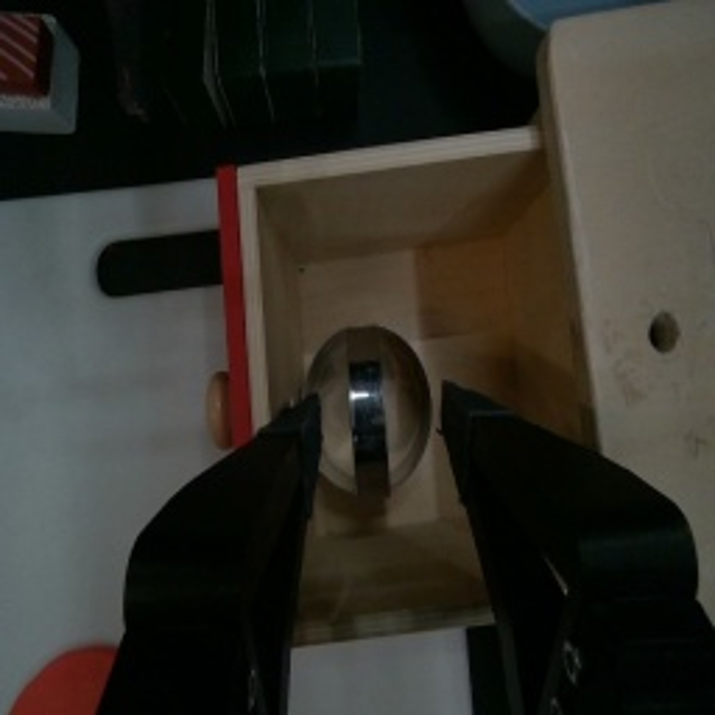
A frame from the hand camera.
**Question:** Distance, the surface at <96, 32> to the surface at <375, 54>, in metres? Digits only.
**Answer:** 0.142

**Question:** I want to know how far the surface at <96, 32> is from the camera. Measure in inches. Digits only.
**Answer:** 8.7

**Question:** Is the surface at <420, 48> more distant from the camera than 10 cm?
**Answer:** yes

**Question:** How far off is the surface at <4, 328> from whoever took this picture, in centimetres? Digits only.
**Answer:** 21.3

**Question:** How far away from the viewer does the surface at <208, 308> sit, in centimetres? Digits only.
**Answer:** 21.5

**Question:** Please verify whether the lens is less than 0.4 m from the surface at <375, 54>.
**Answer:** yes

